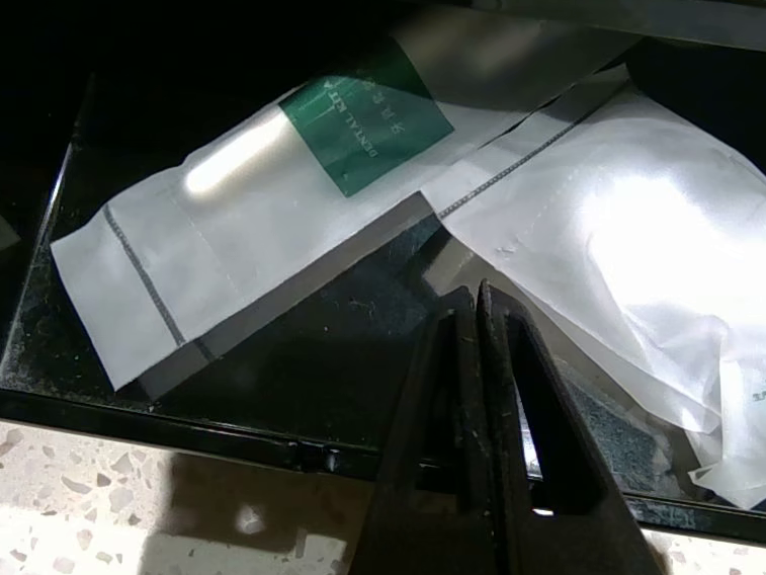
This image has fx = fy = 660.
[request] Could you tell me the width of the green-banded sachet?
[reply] 2.8 cm
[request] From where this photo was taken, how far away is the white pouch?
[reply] 12.2 cm
